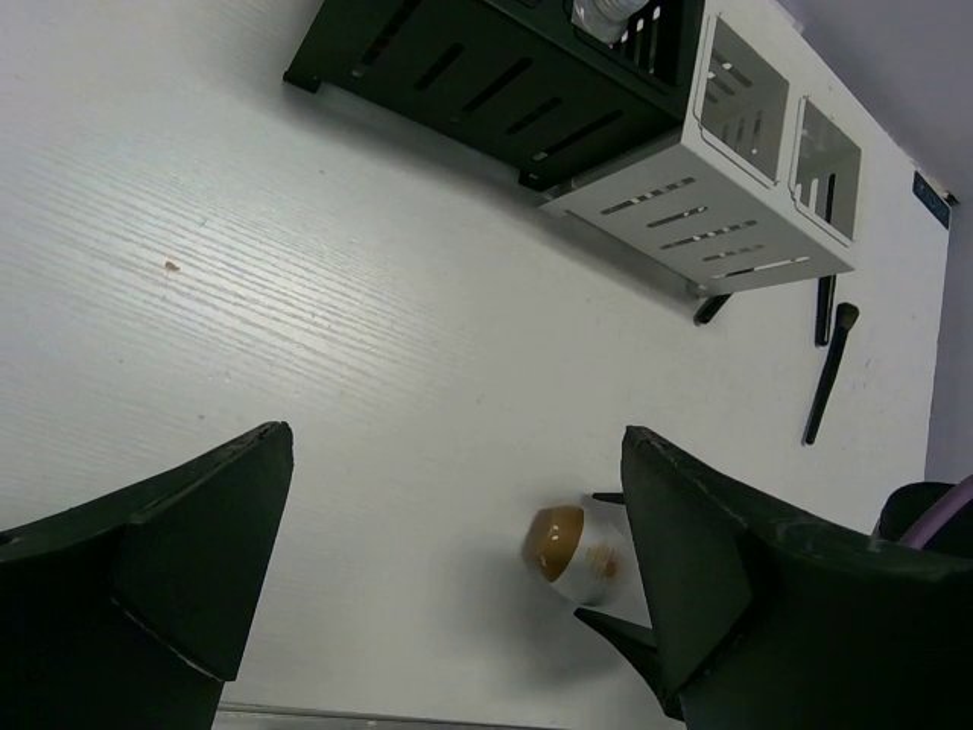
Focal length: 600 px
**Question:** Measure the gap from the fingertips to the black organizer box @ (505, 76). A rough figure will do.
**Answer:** 9in

